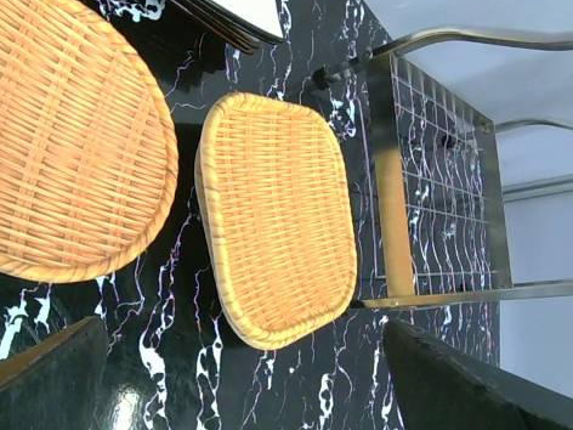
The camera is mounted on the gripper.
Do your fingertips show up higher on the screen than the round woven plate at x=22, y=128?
no
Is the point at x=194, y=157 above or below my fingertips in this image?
above
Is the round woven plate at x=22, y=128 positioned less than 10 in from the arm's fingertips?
yes
